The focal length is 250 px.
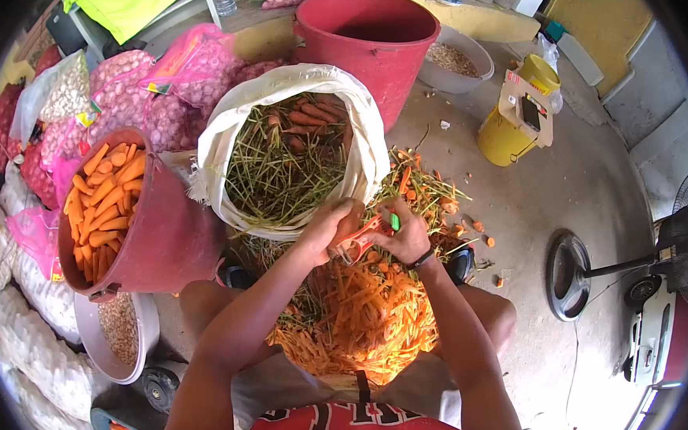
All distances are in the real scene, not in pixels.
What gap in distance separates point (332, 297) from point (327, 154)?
385 mm

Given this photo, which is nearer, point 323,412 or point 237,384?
point 323,412

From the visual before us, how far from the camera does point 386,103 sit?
80.2 centimetres

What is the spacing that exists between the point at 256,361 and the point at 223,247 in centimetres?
60.4

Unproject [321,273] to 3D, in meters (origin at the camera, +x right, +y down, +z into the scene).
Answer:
(-0.062, 0.156, 0.644)

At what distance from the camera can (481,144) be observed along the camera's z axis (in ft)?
3.515

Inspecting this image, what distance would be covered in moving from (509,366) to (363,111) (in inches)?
50.00

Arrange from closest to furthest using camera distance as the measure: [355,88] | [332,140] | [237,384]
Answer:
[237,384]
[355,88]
[332,140]

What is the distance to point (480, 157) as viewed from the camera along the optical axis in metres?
1.091

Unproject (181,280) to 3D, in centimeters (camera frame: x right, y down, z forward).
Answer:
(-49.4, 19.7, 60.3)

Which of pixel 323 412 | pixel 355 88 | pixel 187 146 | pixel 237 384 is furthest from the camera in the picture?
pixel 187 146

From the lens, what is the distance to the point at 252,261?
2.897 feet

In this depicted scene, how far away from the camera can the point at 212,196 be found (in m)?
0.514

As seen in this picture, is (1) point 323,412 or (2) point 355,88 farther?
(2) point 355,88

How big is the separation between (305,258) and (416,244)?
0.183 m

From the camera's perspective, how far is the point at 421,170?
1013 millimetres

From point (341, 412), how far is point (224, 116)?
63.7 cm

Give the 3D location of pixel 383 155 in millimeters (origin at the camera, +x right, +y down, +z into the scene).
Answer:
(87, -132, 524)

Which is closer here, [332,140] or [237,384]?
[237,384]

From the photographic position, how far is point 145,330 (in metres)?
0.579

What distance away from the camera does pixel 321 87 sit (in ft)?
1.453

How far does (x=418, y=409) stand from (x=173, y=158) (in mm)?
1092

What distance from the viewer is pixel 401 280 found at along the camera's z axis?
658mm
